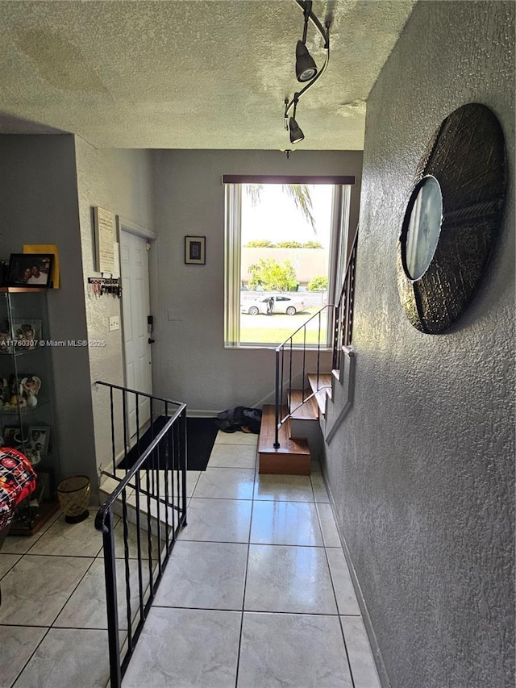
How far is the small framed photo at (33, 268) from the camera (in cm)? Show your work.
Edge pixels: (8, 270), (52, 270)
Actual size: about 29.7 cm
Size in pixels = 52 - 8 = 44 px
Focal length: about 340 px
Distance = focal length * actual size / size in pixels = 340 * 29.7 / 44 = 229.5 cm
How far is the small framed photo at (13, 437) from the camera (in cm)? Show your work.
Edge pixels: (18, 425), (18, 450)
Actual size: about 17.0 cm
Size in pixels = 450 - 425 = 25 px
Distance = focal length * actual size / size in pixels = 340 * 17.0 / 25 = 231.2 cm
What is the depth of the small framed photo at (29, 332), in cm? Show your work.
Edge pixels: (12, 332), (42, 332)
Actual size: about 20.8 cm
Size in pixels = 42 - 12 = 30 px
Distance = focal length * actual size / size in pixels = 340 * 20.8 / 30 = 235.7 cm
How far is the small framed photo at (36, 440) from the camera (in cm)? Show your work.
Edge pixels: (40, 425), (41, 456)
Actual size: about 22.3 cm
Size in pixels = sqrt((41 - 40)^2 + (456 - 425)^2) = 31 px
Distance = focal length * actual size / size in pixels = 340 * 22.3 / 31 = 244.6 cm
